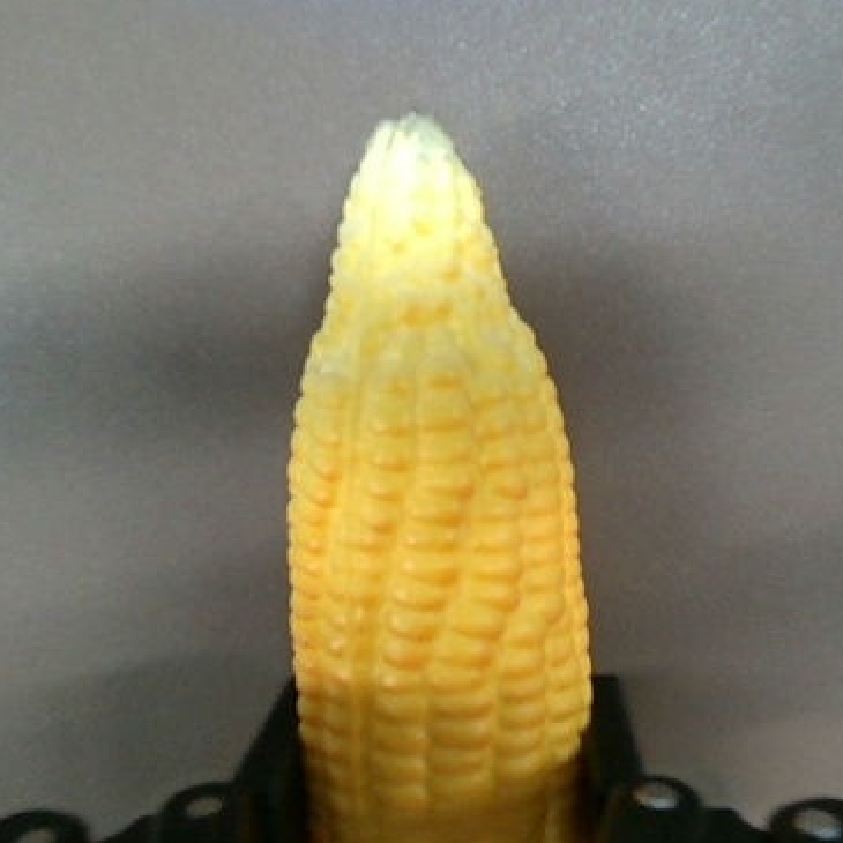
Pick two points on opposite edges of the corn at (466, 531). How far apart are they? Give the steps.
Physical size ≈ 4.0 cm
Edge pixels: (291, 538), (577, 527)
Size in the image = √((577 - 291)² + (538 - 527)²) = 286 px
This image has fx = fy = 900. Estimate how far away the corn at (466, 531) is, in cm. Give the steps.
Distance = focal length × physical size / size in the image = 900 × 4.0 / 286 = 12.6 cm
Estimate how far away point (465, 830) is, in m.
0.121
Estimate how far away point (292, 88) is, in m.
0.139
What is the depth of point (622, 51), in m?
0.138
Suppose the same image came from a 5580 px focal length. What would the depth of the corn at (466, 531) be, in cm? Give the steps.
Distance = focal length × physical size / size in the image = 5580 × 4.0 / 286 = 78.0 cm
